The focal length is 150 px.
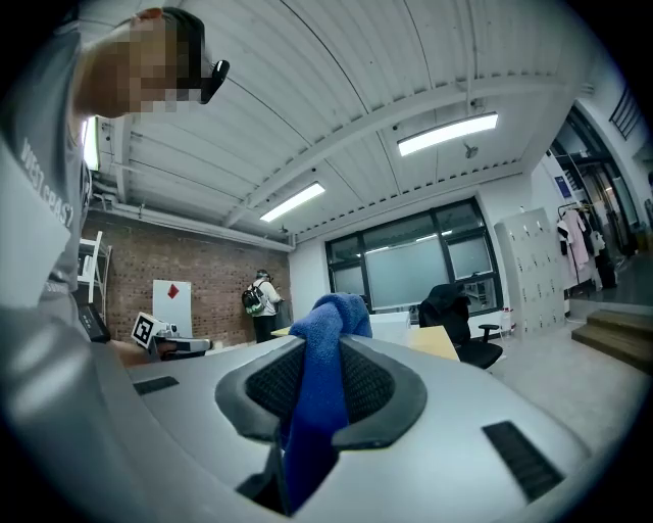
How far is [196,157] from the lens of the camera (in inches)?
56.09

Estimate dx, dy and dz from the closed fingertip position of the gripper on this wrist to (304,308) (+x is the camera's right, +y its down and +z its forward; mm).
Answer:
(-461, 1221, 3931)

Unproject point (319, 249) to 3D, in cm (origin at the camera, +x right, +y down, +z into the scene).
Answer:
(-5.6, -30.6, 398.8)

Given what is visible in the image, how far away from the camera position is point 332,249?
4.283 metres

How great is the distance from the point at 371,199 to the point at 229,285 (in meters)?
3.484

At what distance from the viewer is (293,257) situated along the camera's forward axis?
4512 millimetres

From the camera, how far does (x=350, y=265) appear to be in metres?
3.816

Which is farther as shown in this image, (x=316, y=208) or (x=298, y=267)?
(x=298, y=267)

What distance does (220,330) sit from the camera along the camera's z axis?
2.592m

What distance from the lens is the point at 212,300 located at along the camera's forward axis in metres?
2.614

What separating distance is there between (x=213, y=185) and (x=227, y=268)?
1.710m

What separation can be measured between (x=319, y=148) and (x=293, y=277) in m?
3.453

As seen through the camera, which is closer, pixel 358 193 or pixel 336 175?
pixel 336 175

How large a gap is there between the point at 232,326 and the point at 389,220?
4.107 metres

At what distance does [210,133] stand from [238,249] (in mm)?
2524

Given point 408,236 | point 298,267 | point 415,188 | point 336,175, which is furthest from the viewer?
point 298,267

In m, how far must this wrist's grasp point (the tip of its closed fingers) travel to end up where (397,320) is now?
0.946

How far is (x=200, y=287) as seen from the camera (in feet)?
8.106

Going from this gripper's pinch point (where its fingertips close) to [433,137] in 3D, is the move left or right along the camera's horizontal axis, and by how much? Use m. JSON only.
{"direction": "right", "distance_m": 1.147}

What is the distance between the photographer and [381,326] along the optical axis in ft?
2.936

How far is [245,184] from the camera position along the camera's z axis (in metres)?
2.141

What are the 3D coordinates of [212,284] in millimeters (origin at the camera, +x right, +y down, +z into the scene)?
(-2163, 454, 2684)

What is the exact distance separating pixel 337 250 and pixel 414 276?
2058 millimetres

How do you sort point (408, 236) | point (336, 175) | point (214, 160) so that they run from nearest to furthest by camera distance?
point (214, 160)
point (336, 175)
point (408, 236)

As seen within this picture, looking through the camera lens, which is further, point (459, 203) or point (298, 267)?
point (298, 267)

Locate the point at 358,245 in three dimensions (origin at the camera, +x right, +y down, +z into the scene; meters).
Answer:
(0.908, -0.394, 3.760)

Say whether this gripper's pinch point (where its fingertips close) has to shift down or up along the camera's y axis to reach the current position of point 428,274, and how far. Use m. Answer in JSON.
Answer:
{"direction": "down", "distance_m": 0.209}
